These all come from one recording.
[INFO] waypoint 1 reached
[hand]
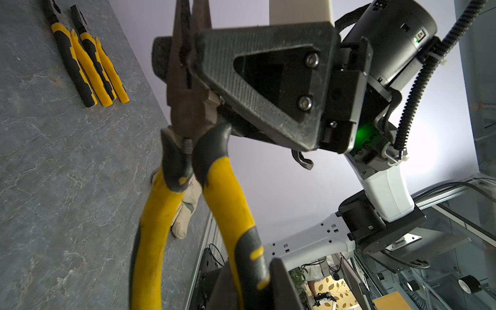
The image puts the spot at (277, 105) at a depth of 105mm.
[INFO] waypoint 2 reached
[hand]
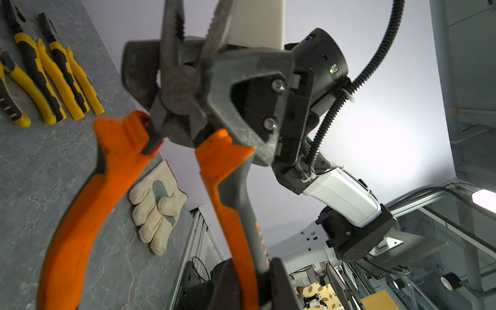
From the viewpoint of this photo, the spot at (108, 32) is 572mm away.
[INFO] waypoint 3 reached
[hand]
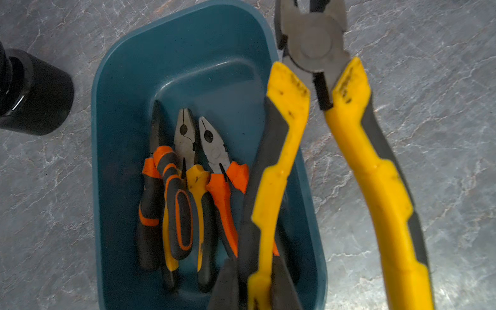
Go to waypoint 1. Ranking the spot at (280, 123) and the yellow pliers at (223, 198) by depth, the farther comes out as the spot at (280, 123).
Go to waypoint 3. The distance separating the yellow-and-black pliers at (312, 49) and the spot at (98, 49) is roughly 322mm.
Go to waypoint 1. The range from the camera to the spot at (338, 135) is 117mm.
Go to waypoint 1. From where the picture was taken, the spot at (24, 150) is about 230mm away.
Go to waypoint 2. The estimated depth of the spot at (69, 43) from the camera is 420mm.
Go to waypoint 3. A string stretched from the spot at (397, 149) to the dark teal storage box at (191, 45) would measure 214mm.
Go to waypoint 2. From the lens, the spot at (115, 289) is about 316mm away.
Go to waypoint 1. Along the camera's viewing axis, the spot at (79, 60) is 347mm out.
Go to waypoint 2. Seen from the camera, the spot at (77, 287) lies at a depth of 83mm.
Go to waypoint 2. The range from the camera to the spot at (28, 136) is 275mm.
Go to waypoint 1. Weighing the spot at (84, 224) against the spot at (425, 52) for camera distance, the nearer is the spot at (425, 52).
